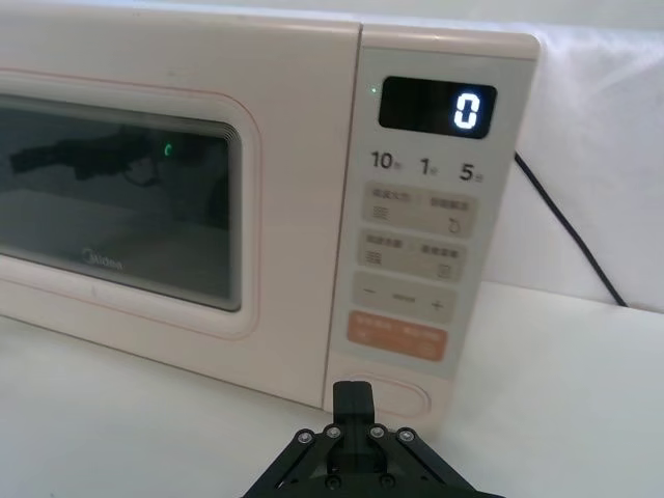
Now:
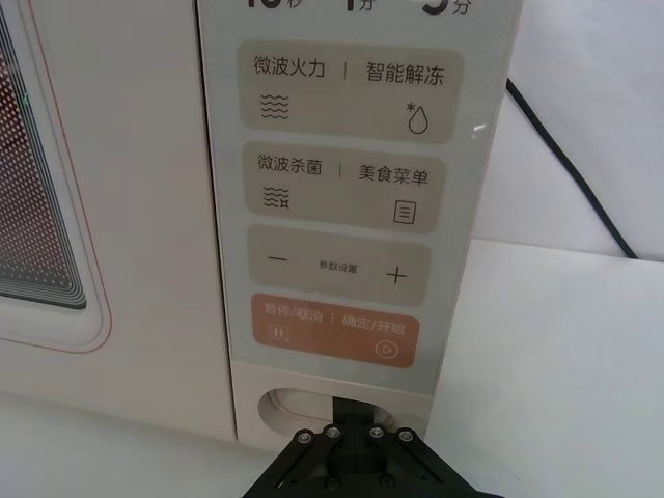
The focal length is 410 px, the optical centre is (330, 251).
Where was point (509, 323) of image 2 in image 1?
[516, 348]
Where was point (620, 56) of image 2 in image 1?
[610, 152]
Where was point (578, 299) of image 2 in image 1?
[572, 334]
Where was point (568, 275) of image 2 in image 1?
[567, 315]
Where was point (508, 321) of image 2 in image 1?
[516, 346]
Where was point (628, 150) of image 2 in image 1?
[617, 221]
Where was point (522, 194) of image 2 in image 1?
[533, 248]
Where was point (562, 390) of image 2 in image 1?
[552, 397]
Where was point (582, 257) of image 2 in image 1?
[580, 302]
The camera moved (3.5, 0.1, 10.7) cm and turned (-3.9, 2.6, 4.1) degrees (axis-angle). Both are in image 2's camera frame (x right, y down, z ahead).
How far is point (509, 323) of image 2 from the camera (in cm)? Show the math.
Same point in image 1: (516, 348)
Lens distortion: small
Without the rotation = (516, 348) rotated by (3.9, -2.6, -4.1) degrees = (497, 305)
Shift in y = 305 − 323 = -18 px
Pixels from centre = 305 − 251 = 54 px
Depth = (focal length × move down − pixels from centre × move ahead) ÷ shift = (410 × 0.1 − 54 × 10.7) ÷ (-18) = (41 − 577.8) ÷ (-18) = -536.8 ÷ (-18) = 29.8 cm
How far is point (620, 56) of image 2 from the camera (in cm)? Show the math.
Same point in image 1: (610, 152)
Lens distortion: small
Without the rotation = (610, 152) rotated by (3.9, -2.6, -4.1) degrees = (580, 106)
Shift in y = 106 − 56 = 50 px
Pixels from centre = 106 − 251 = -145 px
Depth = (focal length × move down − pixels from centre × move ahead) ÷ shift = (410 × 0.1 − (-145) × 10.7) ÷ 50 = (41 − (-1551.5)) ÷ 50 = 1592.5 ÷ 50 = 31.9 cm
